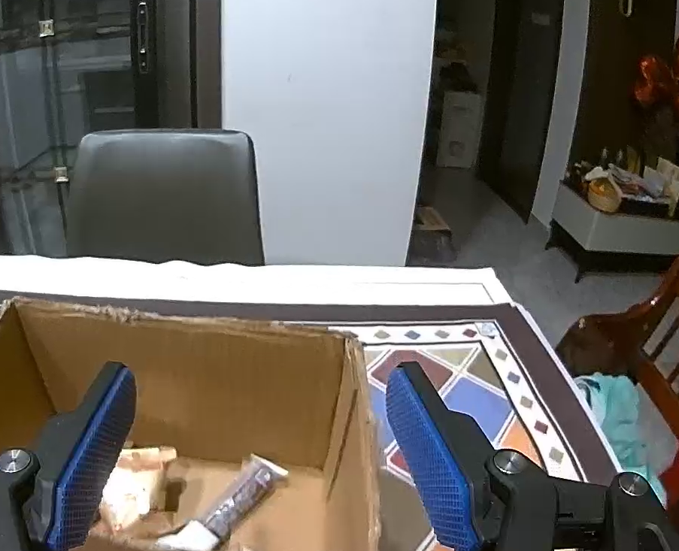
depth of the spot at pixel x=4, y=507 (centimeters) = 6
depth of the spot at pixel x=212, y=497 (centimeters) = 32
depth of the spot at pixel x=188, y=203 (centimeters) = 83
depth of the spot at pixel x=659, y=228 (centimeters) = 201
